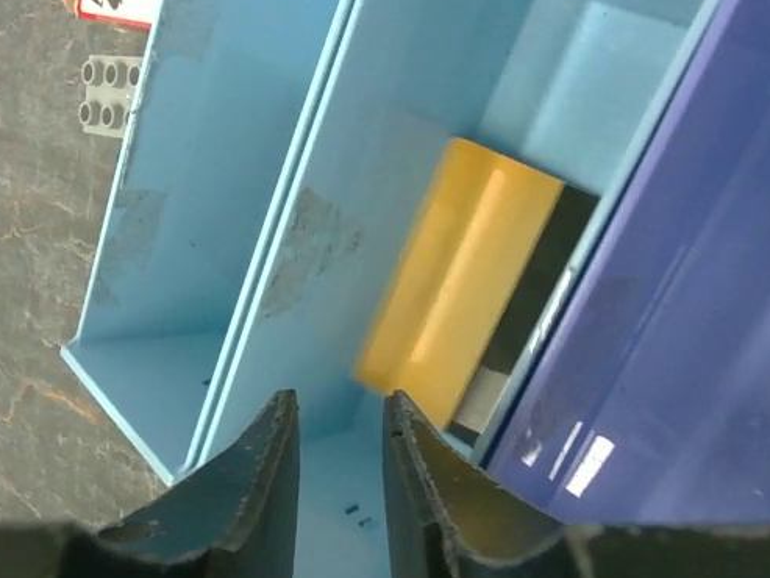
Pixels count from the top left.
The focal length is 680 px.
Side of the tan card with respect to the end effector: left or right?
Right, judging by the image.
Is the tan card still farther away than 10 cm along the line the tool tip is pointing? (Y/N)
N
